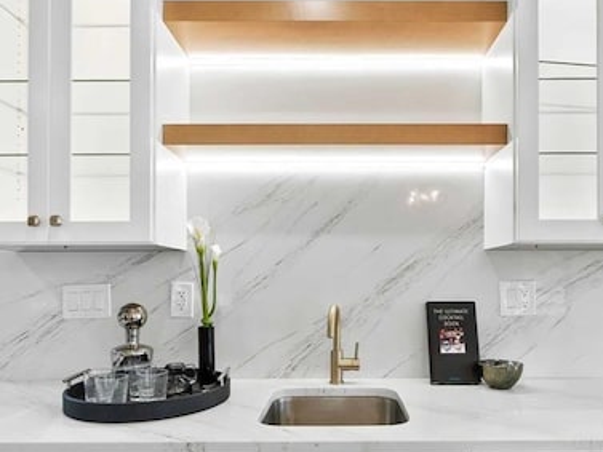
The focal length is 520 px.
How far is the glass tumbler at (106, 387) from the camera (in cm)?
151.6
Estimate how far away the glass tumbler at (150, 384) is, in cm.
156.5
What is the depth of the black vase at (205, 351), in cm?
178.3
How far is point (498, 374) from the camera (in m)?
1.789
